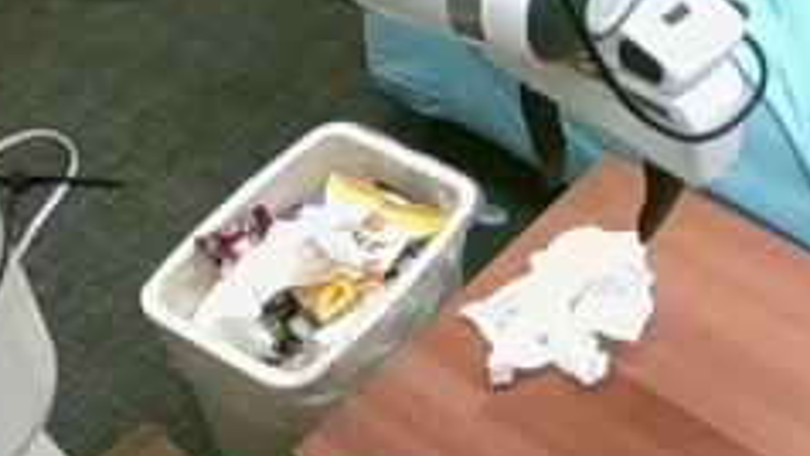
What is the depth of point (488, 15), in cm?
67.6
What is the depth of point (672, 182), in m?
0.877
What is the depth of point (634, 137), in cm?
84.3
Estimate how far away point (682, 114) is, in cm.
78.1
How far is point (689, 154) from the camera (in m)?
0.809
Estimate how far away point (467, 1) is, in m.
0.677
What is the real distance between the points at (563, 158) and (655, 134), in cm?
13.9
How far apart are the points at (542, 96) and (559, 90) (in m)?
0.036
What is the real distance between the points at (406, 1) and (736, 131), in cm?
23.2
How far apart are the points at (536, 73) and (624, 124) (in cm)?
7.9
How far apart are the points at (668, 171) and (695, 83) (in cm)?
9.4
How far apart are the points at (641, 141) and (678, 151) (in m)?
0.032
